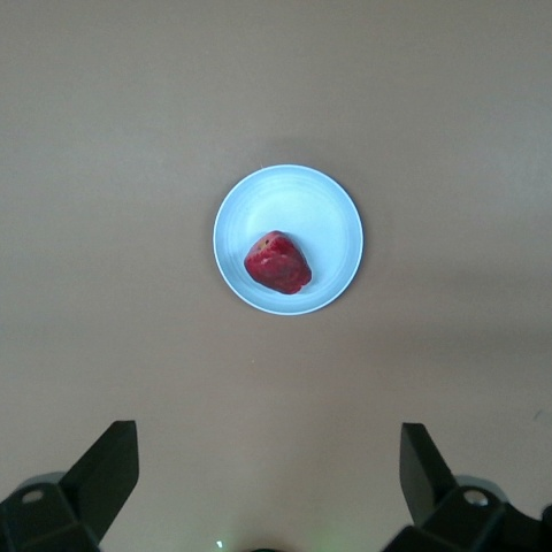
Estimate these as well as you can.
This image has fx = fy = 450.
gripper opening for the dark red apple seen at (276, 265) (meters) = 0.083
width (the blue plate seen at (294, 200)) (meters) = 0.199
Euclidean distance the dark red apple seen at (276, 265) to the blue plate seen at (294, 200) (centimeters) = 10.2
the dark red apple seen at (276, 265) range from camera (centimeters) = 55.3
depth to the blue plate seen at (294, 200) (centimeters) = 59.9
